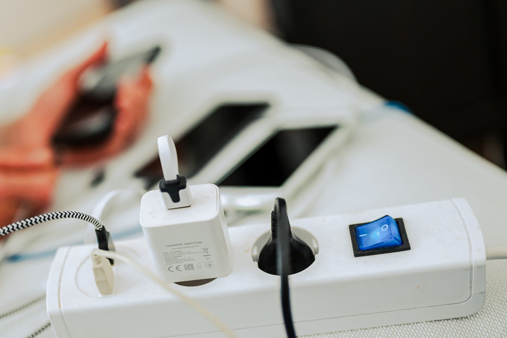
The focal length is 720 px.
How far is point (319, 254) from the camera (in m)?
0.424
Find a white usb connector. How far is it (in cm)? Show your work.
Position in the image: (102, 274)
Edge pixels: (92, 251), (108, 294)
Apparent size = √((108 − 92)² + (294 − 251)²) = 46 px
Physical size ≈ 2.7 cm
Depth = focal length × physical size ÷ apparent size = 720 × 2.7 ÷ 46 = 42.3 cm
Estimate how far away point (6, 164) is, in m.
0.571
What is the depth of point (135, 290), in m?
0.422
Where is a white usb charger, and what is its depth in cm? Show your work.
Position in the image: (184, 225)
Edge pixels: (158, 139), (202, 278)
Apparent size = √((202 − 158)² + (278 − 139)²) = 146 px
Physical size ≈ 8.3 cm
Depth = focal length × physical size ÷ apparent size = 720 × 8.3 ÷ 146 = 40.9 cm
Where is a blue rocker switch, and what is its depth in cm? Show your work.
Position in the image: (379, 236)
Edge pixels: (351, 239), (406, 233)
Apparent size = √((406 − 351)² + (239 − 233)²) = 55 px
Physical size ≈ 3.2 cm
Depth = focal length × physical size ÷ apparent size = 720 × 3.2 ÷ 55 = 41.9 cm
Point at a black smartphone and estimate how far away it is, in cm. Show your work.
Position in the image: (98, 101)
Edge pixels: (65, 146), (157, 45)
Apparent size = √((157 − 65)² + (146 − 45)²) = 137 px
Physical size ≈ 12.8 cm
Depth = focal length × physical size ÷ apparent size = 720 × 12.8 ÷ 137 = 67.3 cm
